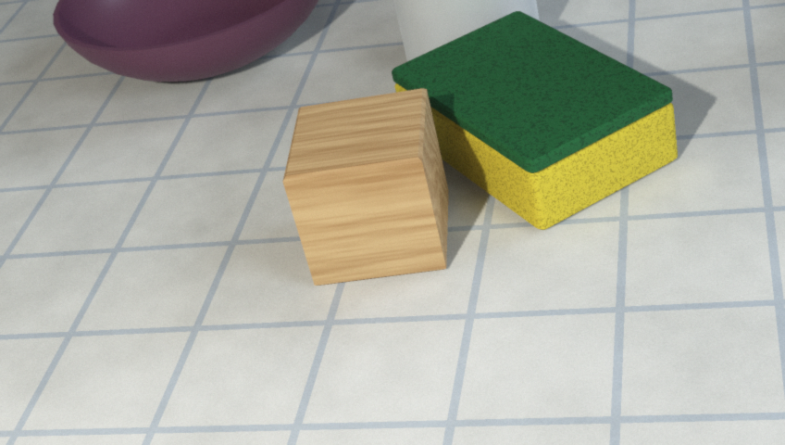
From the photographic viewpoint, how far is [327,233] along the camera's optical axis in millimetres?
478

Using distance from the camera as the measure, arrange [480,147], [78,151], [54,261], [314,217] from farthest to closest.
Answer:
1. [78,151]
2. [54,261]
3. [480,147]
4. [314,217]

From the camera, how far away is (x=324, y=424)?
16.99 inches

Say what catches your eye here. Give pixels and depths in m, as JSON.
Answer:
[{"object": "sponge", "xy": [542, 117], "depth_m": 0.498}]

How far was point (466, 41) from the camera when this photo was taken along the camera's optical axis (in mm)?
562

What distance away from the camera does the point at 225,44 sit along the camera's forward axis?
61.1 cm

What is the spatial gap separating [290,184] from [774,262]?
17.7 centimetres

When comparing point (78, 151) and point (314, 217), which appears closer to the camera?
point (314, 217)

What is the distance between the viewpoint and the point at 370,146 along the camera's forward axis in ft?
1.544

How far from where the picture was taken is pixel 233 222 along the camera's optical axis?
54.4cm

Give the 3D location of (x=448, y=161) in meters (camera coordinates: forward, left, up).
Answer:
(0.542, -0.024, 0.026)

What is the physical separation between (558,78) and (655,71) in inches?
2.96

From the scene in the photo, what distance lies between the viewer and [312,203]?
471 mm

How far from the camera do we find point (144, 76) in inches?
24.86

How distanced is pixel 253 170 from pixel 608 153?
0.557ft

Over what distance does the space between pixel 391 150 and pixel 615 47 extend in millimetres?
180

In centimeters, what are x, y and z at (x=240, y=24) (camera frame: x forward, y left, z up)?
(60.8, 7.3, 9.5)

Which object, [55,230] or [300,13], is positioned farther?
[300,13]
